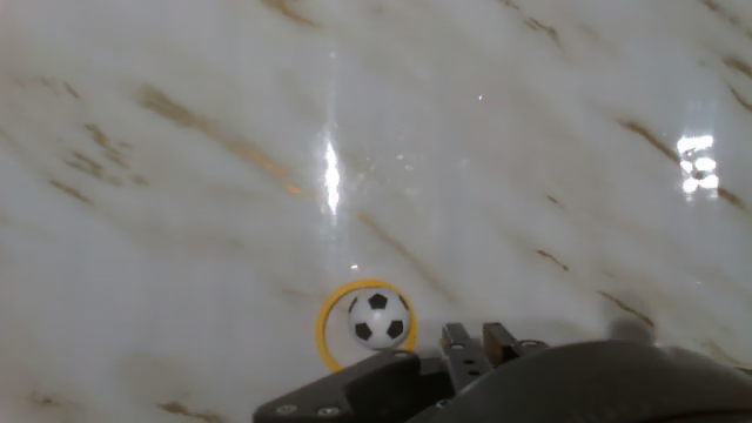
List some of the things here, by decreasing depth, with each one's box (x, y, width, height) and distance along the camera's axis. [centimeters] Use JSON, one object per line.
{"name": "yellow ring", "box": [316, 280, 101, 91], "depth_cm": 31.4}
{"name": "black and white ball", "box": [348, 288, 62, 62], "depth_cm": 28.5}

